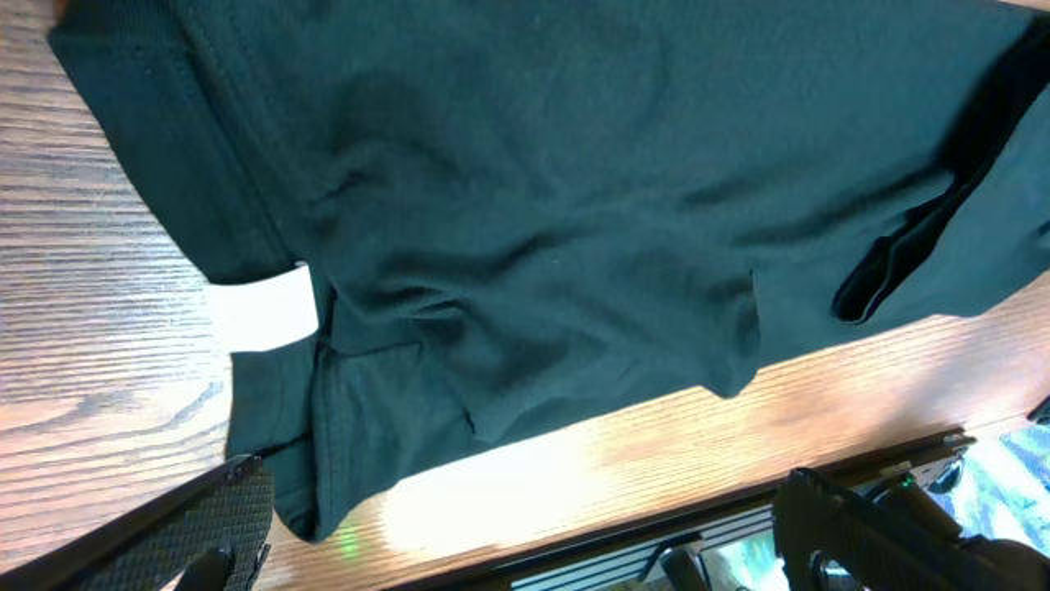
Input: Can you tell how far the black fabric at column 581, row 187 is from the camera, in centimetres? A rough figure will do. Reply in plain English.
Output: In this image, the depth of the black fabric at column 581, row 187 is roughly 20 centimetres.
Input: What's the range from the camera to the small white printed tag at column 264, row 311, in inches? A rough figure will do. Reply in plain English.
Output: The estimated depth of the small white printed tag at column 264, row 311 from the camera is 7 inches.
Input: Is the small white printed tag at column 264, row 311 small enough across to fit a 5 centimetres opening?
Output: Yep.
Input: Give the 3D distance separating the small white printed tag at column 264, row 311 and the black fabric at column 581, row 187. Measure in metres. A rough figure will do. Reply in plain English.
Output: A string stretched from the small white printed tag at column 264, row 311 to the black fabric at column 581, row 187 would measure 0.12 metres.
